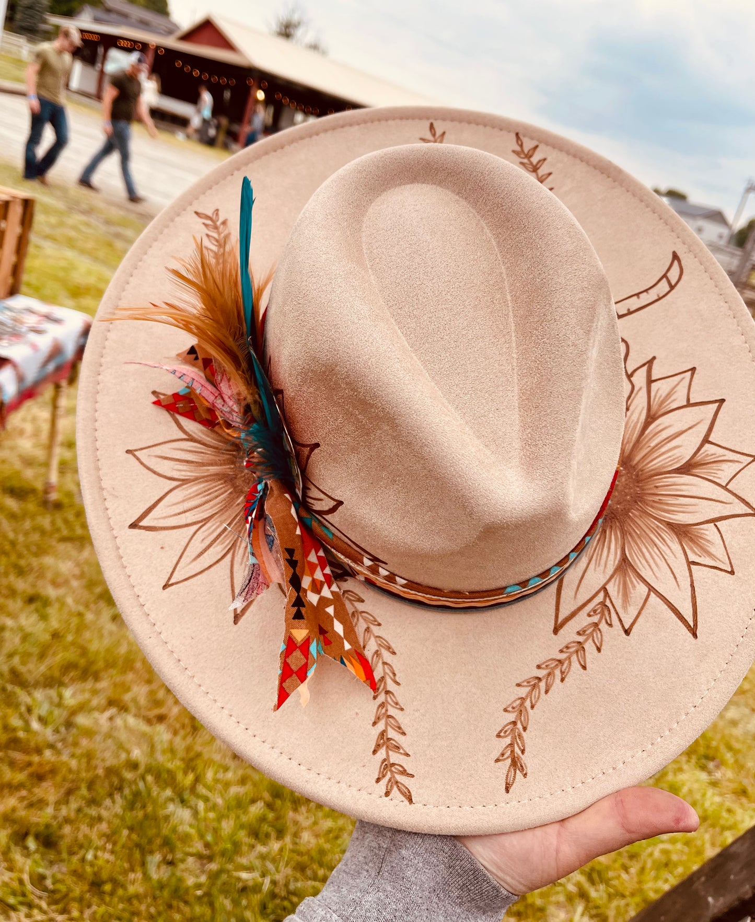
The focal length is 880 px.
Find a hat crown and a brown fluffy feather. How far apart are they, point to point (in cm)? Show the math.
Hat crown: at (446, 366), depth: about 35.6 cm
Brown fluffy feather: at (213, 309), depth: about 39.0 cm
Gap across the image: about 10.5 cm
Depth gap = 39.0 - 35.6 = 3.4 cm
Straight-line distance = sqrt(gap across the image^2 + depth gap^2) = sqrt(10.5^2 + 3.4^2) = 11.0 cm
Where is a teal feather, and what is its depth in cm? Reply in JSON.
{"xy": [272, 422], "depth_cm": 37.6}
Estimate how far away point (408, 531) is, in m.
0.356
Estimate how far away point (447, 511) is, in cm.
34.8
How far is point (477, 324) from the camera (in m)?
0.360
